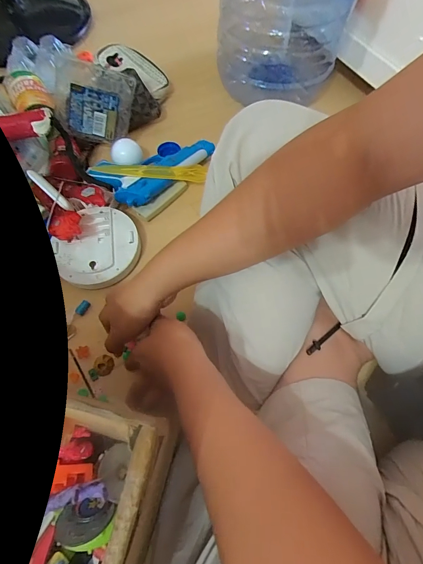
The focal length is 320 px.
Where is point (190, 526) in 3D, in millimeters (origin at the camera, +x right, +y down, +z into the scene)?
(-18, 213, 274)

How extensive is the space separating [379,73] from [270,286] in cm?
62.3

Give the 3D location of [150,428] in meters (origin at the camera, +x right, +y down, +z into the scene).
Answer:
(-0.029, 0.069, 0.148)

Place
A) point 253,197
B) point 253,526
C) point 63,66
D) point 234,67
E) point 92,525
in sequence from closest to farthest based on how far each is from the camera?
point 253,526 → point 92,525 → point 253,197 → point 63,66 → point 234,67

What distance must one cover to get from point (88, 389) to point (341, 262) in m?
0.352

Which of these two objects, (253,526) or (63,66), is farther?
(63,66)

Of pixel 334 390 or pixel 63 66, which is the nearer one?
pixel 334 390

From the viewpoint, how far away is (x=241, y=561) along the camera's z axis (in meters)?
0.167

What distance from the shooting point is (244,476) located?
0.190 m

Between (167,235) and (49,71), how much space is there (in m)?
0.420

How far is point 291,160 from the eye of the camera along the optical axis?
0.869 ft

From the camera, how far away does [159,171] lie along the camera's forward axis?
1.728ft

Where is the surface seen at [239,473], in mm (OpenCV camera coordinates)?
(17, 116, 192)

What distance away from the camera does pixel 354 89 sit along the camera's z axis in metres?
0.681

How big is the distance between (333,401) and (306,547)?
15.8 cm

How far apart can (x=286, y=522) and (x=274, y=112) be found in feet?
1.175

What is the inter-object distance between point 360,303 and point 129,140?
473 millimetres

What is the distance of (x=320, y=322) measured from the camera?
1.221 feet

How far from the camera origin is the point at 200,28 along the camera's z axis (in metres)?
0.871

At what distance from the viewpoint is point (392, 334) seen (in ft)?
1.080

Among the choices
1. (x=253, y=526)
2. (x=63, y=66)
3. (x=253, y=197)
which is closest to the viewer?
(x=253, y=526)

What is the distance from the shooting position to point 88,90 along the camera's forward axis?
491 millimetres

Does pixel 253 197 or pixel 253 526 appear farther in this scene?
pixel 253 197
